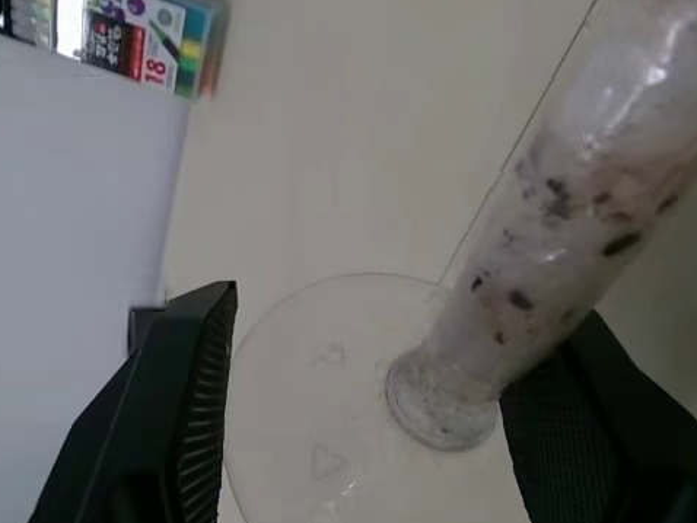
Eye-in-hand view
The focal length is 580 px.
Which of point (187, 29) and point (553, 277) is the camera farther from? point (187, 29)
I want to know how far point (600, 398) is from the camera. 65 mm
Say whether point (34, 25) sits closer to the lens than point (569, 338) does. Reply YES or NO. NO
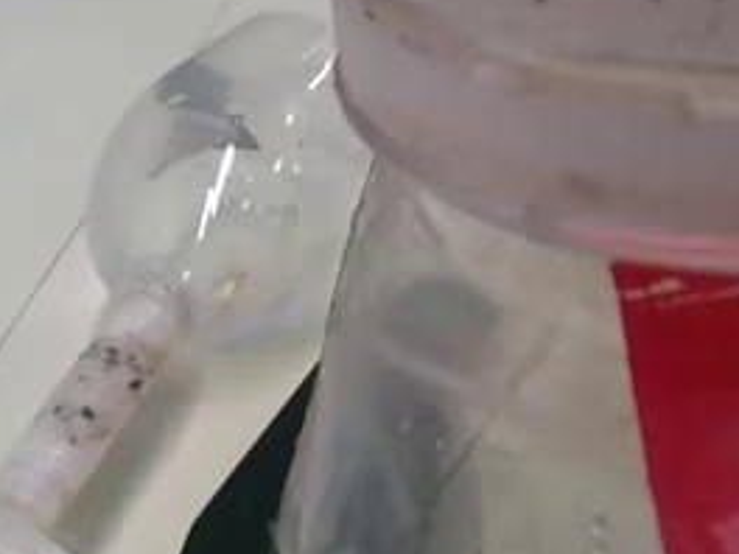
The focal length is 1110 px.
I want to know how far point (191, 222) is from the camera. 348 mm
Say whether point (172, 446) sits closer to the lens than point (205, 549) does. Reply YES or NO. NO
